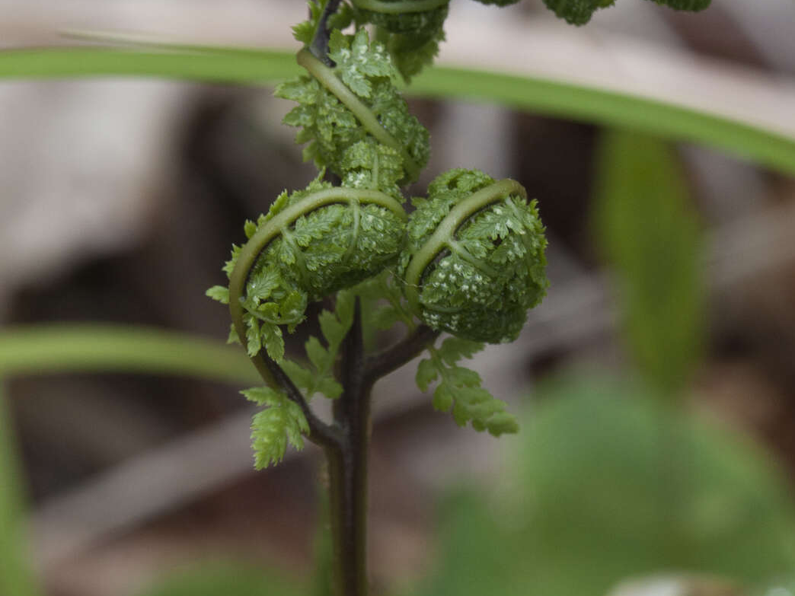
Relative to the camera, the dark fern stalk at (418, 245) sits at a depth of 0.169 m.
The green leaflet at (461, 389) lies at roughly 0.176 m from the camera.
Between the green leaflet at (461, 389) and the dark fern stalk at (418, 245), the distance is 0.013 m.
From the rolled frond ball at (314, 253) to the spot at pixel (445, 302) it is 0.010 m.
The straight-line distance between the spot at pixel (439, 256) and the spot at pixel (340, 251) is 0.008 m.
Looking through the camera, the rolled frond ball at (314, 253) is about 0.164 m away.
